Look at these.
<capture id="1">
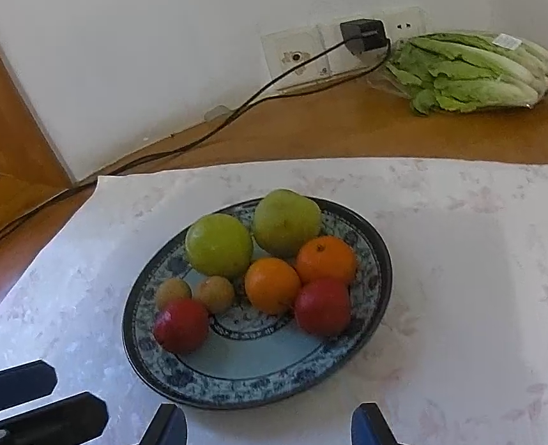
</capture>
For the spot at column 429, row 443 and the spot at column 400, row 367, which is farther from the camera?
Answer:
The spot at column 400, row 367.
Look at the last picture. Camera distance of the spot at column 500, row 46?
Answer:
~400 mm.
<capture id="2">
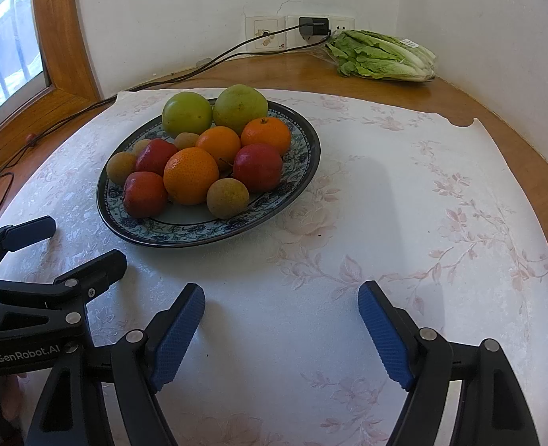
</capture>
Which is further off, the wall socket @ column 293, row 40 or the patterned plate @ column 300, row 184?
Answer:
The wall socket.
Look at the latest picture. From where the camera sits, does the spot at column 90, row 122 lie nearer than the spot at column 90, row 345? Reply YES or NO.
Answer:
NO.
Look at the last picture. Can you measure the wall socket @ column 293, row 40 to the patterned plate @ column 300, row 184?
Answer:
~488 mm.
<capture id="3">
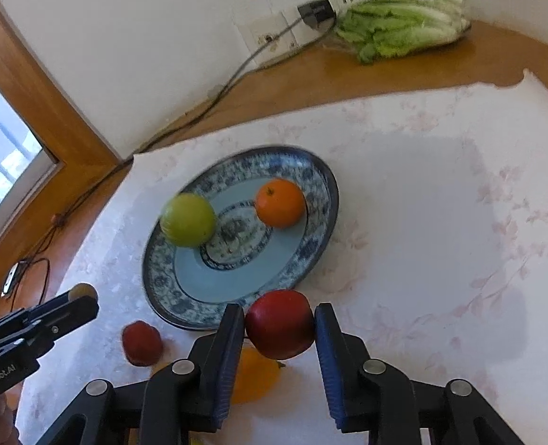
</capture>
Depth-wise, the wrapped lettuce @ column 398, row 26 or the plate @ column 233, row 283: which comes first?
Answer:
The plate.
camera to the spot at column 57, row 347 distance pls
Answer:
~256 mm.
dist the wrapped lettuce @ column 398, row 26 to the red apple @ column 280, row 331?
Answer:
~418 mm.
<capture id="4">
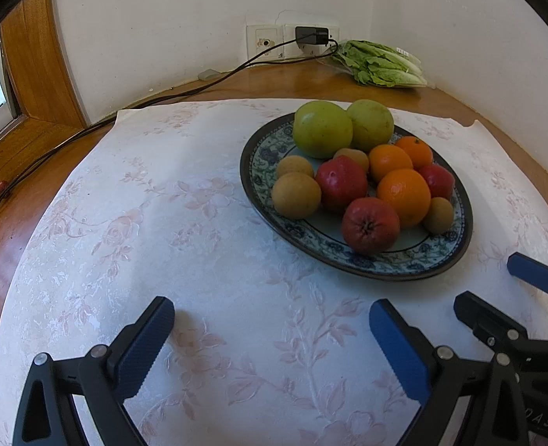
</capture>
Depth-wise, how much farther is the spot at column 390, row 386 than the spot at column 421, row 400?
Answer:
~34 mm.
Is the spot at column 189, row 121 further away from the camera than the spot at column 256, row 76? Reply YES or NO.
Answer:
NO.
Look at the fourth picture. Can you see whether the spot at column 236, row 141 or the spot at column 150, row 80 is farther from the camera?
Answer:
The spot at column 150, row 80.
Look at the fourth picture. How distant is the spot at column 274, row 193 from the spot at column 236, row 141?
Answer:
~108 mm.
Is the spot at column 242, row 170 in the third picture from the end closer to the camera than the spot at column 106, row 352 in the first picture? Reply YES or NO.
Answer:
YES.
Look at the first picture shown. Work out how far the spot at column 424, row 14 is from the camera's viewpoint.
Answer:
~561 mm.
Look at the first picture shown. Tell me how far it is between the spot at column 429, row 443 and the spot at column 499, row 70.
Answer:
~412 mm.
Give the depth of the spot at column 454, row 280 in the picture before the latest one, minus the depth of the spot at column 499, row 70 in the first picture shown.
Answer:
-243 mm.
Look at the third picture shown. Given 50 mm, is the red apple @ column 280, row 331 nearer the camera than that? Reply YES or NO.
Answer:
NO.
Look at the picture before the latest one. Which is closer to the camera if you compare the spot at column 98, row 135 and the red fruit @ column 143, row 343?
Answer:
The red fruit @ column 143, row 343.
